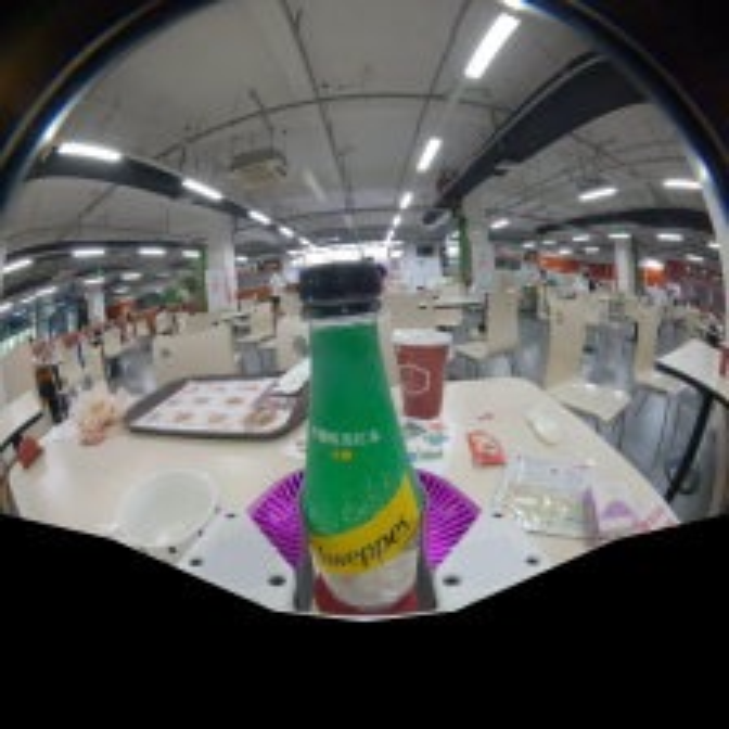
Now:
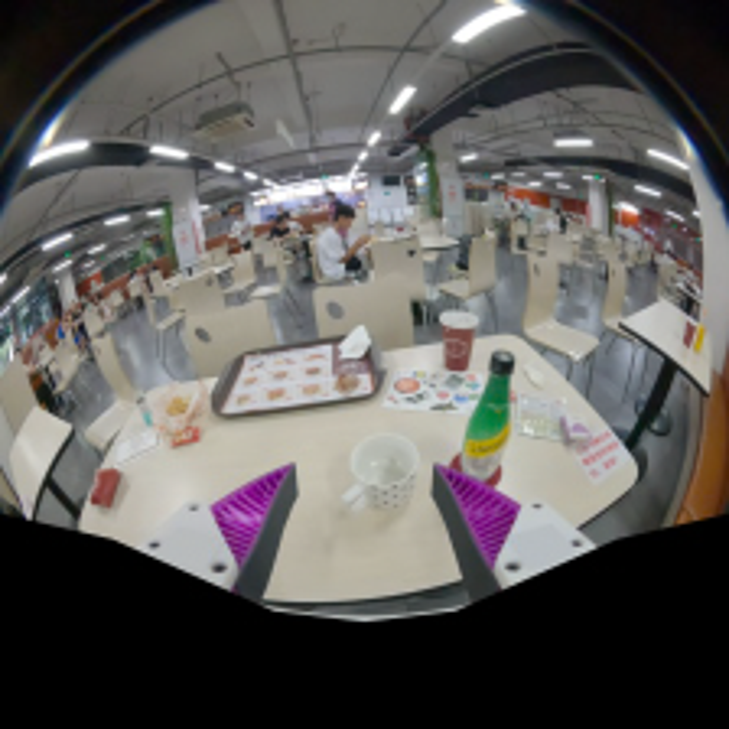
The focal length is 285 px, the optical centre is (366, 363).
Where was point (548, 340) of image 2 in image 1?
[573, 400]
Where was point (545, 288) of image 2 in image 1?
[569, 342]
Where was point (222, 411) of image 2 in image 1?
[130, 424]
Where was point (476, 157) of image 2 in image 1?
[507, 224]
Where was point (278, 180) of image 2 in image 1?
[315, 241]
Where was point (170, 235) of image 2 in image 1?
[203, 279]
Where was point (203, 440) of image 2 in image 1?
[103, 445]
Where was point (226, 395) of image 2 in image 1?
[145, 410]
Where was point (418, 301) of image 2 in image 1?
hidden
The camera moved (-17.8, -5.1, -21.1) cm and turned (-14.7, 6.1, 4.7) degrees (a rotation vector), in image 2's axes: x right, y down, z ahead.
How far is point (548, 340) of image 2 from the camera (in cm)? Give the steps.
In image 1: (573, 400)
Lens distortion: too large to triangulate
Depth by eye ≈ 130.4 cm
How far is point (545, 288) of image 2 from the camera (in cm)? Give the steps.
In image 1: (569, 342)
Lens distortion: too large to triangulate
Depth by eye ≈ 135.4 cm
